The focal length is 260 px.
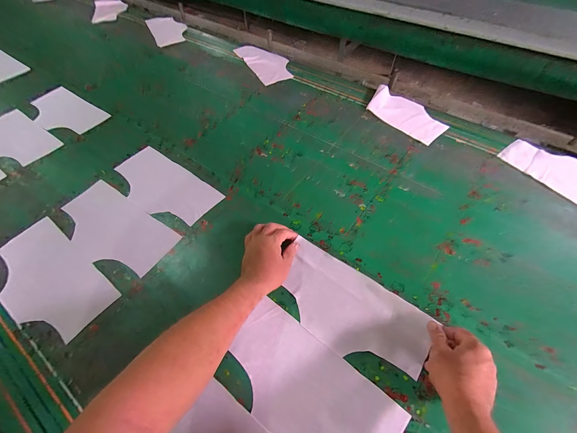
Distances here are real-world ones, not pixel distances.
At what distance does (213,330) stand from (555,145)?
3.351 ft

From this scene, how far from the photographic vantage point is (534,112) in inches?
53.87

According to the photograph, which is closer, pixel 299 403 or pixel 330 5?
pixel 299 403

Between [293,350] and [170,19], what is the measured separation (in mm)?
1568

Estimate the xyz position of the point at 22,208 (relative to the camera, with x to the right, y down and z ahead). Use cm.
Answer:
(-70.3, -2.1, 68.4)

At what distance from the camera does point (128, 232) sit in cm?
60.6

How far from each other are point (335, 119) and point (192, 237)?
546 millimetres

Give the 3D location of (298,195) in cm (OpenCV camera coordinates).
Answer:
(2.4, -5.2, 63.9)

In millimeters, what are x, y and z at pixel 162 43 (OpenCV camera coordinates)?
(-563, -771, 1155)

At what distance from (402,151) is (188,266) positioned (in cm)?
62.0

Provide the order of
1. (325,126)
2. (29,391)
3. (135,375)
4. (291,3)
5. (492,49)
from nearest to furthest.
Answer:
(135,375), (29,391), (325,126), (492,49), (291,3)

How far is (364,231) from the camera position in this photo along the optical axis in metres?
0.579

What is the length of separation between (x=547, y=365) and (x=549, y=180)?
467 millimetres

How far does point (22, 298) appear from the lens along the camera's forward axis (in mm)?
526

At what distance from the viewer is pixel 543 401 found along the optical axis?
1.342 ft

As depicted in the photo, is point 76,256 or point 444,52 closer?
point 76,256

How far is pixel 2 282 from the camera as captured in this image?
547 millimetres

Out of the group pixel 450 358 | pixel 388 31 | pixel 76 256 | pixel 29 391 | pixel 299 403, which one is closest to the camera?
pixel 450 358

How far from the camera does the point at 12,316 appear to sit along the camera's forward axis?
503mm

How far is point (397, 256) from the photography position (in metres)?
0.547

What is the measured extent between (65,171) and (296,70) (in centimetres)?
83.6

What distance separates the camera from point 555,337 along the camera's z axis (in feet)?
1.507

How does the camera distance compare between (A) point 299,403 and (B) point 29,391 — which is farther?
(B) point 29,391
